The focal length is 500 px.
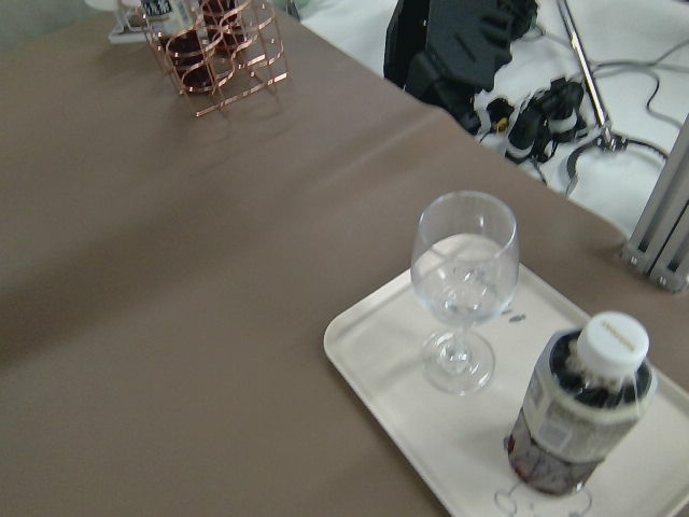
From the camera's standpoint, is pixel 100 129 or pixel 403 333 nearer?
pixel 403 333

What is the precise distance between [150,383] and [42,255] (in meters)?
0.279

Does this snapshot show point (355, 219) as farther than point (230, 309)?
Yes

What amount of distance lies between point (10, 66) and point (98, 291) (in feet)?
2.459

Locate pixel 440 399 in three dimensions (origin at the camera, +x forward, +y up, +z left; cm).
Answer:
(46.3, -13.2, -8.8)

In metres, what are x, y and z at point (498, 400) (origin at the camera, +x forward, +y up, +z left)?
(0.456, -0.131, -0.140)

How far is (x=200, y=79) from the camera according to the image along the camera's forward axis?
0.884 meters

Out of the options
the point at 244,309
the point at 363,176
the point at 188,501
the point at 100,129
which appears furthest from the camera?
the point at 100,129

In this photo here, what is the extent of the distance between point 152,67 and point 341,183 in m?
0.542

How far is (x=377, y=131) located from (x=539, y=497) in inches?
20.66

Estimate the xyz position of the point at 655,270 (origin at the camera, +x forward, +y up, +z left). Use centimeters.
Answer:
(47.8, -1.3, -29.7)

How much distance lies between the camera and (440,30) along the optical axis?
0.809 m

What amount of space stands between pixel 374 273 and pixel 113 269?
0.329 m

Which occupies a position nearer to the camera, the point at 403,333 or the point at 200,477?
the point at 200,477

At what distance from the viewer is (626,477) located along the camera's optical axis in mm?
401

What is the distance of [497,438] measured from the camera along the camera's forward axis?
43.3 cm

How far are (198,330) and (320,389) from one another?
0.522ft

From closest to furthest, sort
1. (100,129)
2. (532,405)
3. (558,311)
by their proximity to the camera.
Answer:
1. (532,405)
2. (558,311)
3. (100,129)

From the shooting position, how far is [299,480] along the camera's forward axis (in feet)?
1.423

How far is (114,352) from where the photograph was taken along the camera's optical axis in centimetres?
54.4

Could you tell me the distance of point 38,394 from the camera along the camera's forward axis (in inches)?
20.53

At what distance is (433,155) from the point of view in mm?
692

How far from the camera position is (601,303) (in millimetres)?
505
